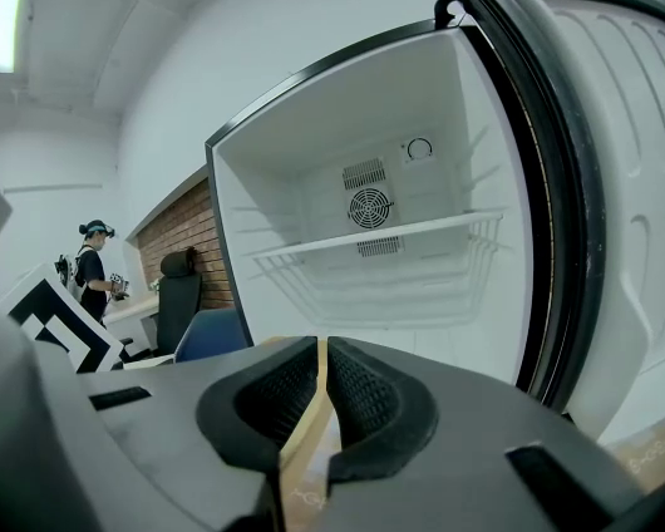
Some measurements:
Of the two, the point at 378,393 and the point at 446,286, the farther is the point at 446,286.
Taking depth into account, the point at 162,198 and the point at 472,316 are 160 cm apart.
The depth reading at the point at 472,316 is 33 cm.
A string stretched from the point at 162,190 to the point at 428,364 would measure 151 cm.
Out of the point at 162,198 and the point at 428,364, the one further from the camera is the point at 162,198.
